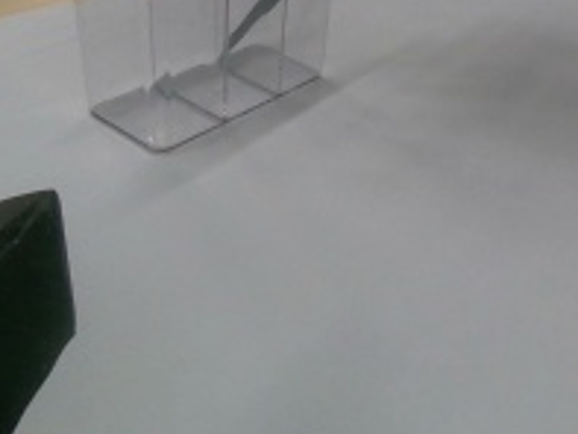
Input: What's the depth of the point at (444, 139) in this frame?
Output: 13.0 inches
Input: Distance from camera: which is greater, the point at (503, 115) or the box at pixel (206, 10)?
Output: the point at (503, 115)
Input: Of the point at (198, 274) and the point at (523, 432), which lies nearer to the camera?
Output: the point at (523, 432)
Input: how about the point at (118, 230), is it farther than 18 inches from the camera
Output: no
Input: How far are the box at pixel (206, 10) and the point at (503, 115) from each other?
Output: 7.1 inches
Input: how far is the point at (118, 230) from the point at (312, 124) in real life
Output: 4.8 inches
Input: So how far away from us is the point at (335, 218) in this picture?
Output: 10.8 inches
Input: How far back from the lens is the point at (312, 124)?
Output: 13.1 inches
